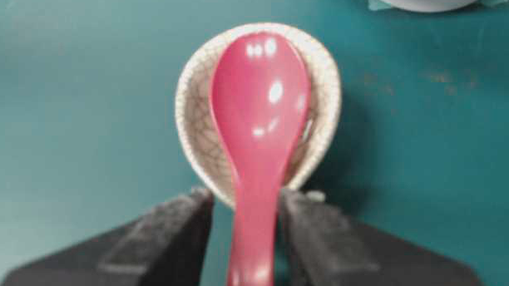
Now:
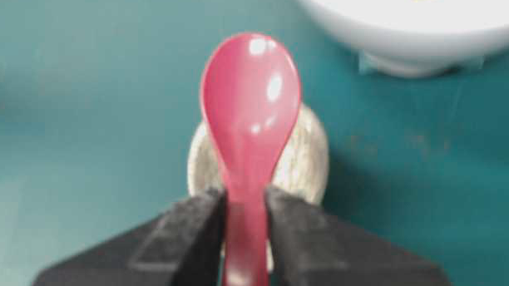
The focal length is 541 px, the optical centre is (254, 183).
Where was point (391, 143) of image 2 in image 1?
[408, 82]
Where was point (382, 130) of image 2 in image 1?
[398, 69]
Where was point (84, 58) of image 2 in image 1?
[65, 6]
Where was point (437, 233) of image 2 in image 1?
[465, 177]
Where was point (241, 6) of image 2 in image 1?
out of view
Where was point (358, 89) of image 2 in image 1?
[369, 27]
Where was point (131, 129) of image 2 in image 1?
[115, 76]
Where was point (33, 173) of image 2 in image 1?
[4, 124]
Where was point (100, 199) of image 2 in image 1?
[77, 150]
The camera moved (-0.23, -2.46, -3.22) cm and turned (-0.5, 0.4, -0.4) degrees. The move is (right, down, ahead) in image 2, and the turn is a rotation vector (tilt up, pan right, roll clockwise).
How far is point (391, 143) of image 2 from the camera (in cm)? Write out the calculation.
Same point in image 1: (408, 82)
Lens distortion: small
Corrected for the turn = (408, 82) rotated by (0.5, -0.4, 0.4) degrees = (405, 78)
Shift in y = 78 - 143 = -65 px
Pixels from centre = 78 - 183 = -105 px
Depth = (focal length · move down - pixels from centre · move ahead) / shift = (541 · (-2.46) - (-105) · (-3.22)) / (-65) = (-1330.86 - 338.1) / (-65) = -1668.96 / (-65) = 25.7 cm
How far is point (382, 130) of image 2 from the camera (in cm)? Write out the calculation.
Same point in image 1: (398, 69)
Lens distortion: small
Corrected for the turn = (398, 69) rotated by (0.5, -0.4, 0.4) degrees = (395, 65)
Shift in y = 65 - 130 = -65 px
Pixels from centre = 65 - 183 = -118 px
Depth = (focal length · move down - pixels from centre · move ahead) / shift = (541 · (-2.46) - (-118) · (-3.22)) / (-65) = (-1330.86 - 379.96) / (-65) = -1710.82 / (-65) = 26.3 cm
